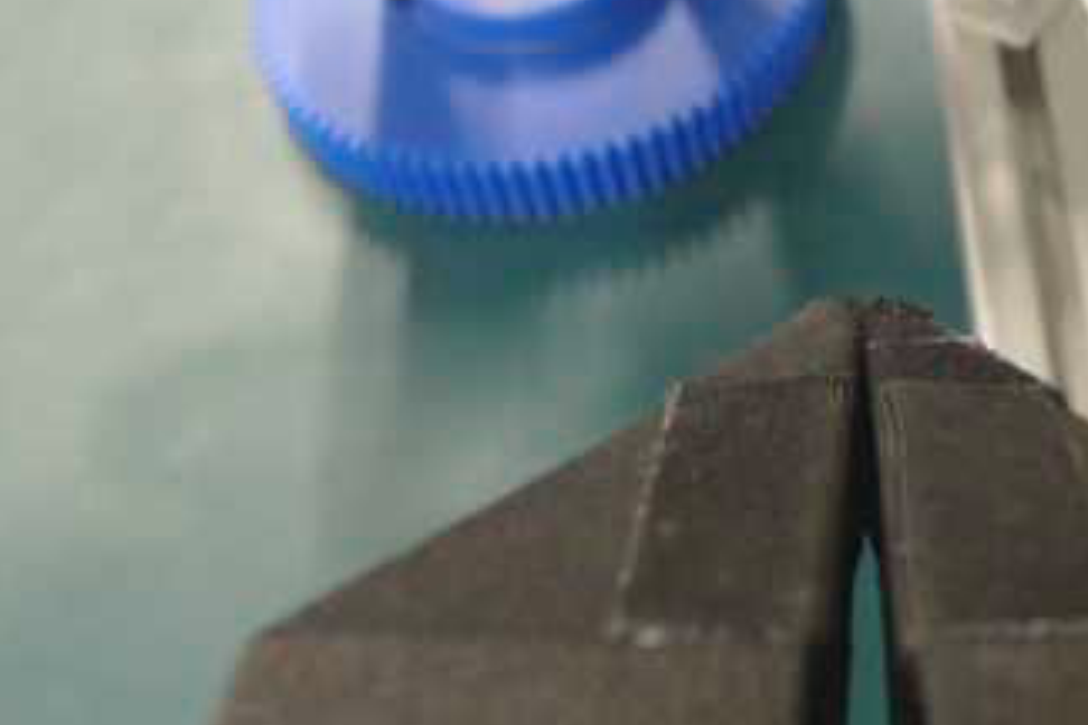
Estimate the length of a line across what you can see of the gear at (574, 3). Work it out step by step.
True size ≈ 11.7 cm
Edges: (253, 3), (824, 3)
Size in the image = 824 − 253 = 571 px
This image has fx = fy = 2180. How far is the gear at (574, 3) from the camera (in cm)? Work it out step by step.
Distance = focal length × true size ÷ size in the image = 2180 × 11.7 ÷ 571 = 44.7 cm
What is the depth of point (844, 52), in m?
0.446
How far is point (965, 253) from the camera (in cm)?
38.8
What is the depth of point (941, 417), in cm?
12.5
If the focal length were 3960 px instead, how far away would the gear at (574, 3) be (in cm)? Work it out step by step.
Distance = focal length × true size ÷ size in the image = 3960 × 11.7 ÷ 571 = 81.1 cm
